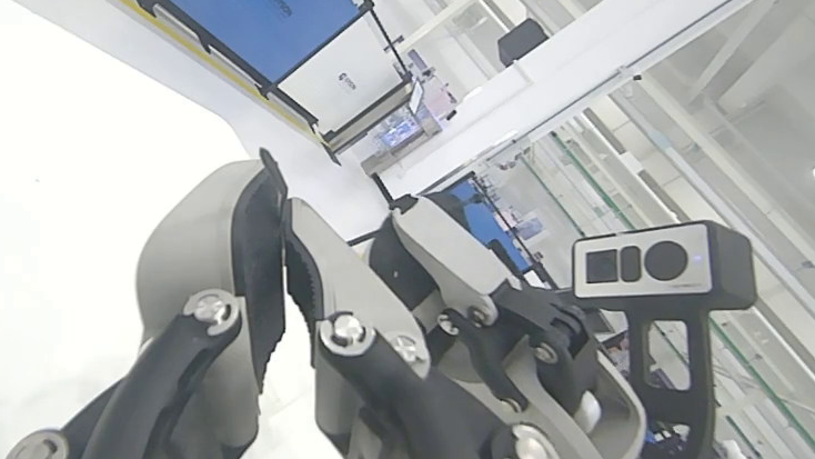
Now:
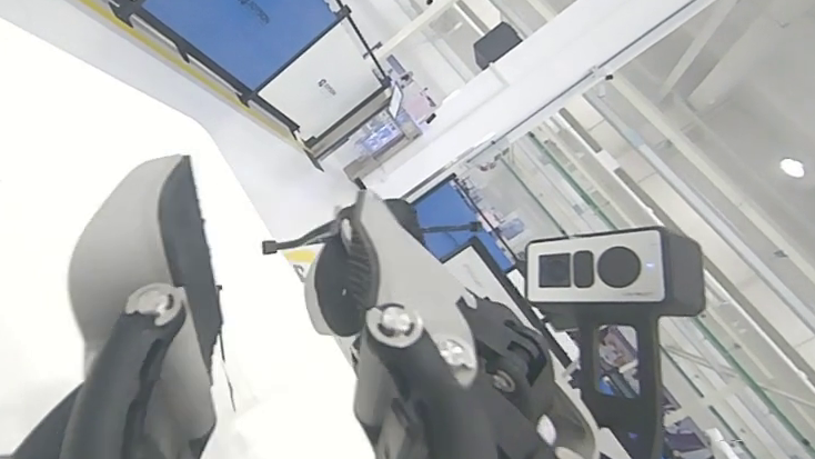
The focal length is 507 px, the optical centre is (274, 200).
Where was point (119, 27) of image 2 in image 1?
[142, 16]
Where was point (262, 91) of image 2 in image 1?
[282, 84]
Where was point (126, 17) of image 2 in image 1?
[149, 7]
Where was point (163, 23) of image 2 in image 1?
[186, 14]
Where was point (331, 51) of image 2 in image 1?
[352, 45]
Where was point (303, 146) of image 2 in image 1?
[321, 139]
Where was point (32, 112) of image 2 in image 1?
[68, 110]
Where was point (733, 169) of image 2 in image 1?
[762, 176]
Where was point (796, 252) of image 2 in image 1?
out of view
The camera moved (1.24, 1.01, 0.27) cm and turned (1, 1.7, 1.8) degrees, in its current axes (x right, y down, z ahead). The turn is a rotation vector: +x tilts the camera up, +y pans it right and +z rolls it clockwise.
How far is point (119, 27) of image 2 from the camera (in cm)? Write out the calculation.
In image 1: (142, 16)
Lens distortion: small
With the camera's turn undone = (142, 16) rotated by (-1, -1.7, -1.8) degrees = (121, 29)
Parallax in x = 121 - 119 = 2 px, too small to triangulate
Estimated depth ≈ 265.3 cm
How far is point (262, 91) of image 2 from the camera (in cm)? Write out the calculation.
In image 1: (282, 84)
Lens distortion: small
With the camera's turn undone = (282, 84) rotated by (-1, -1.7, -1.8) degrees = (263, 93)
Parallax in y = 93 - 91 = 2 px, too small to triangulate
Estimated depth ≈ 370.1 cm
